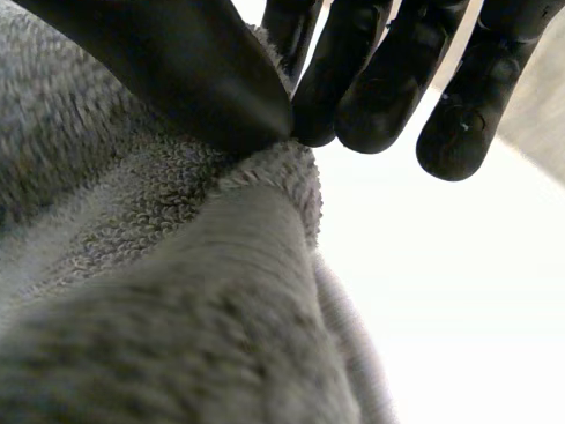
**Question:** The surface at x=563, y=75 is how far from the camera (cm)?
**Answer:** 54.0 centimeters

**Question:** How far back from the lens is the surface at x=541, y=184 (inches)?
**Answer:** 20.9 inches

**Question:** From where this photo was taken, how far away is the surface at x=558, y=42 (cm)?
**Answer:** 53.6 centimeters

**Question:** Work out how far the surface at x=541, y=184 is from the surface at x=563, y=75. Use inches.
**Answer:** 5.7 inches

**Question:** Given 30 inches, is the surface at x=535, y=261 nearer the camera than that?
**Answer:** Yes

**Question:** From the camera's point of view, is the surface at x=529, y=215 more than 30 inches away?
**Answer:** No

